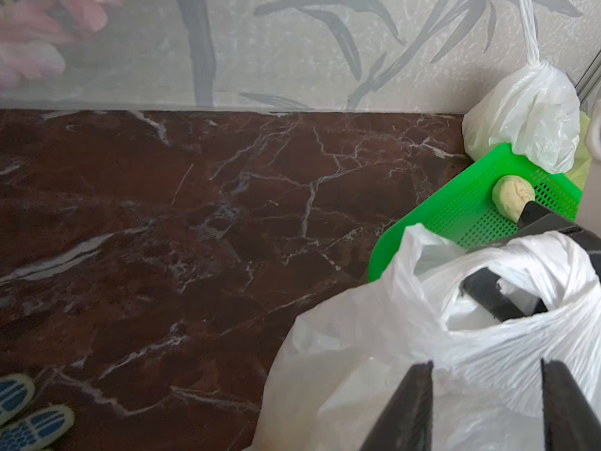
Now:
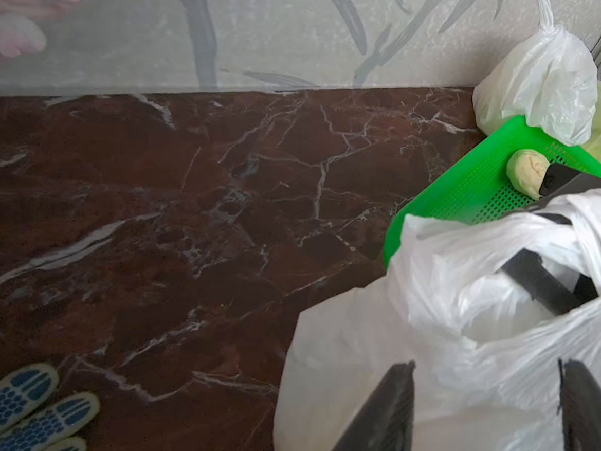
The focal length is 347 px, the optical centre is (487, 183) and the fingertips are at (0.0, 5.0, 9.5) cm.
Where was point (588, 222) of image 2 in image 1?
[539, 260]
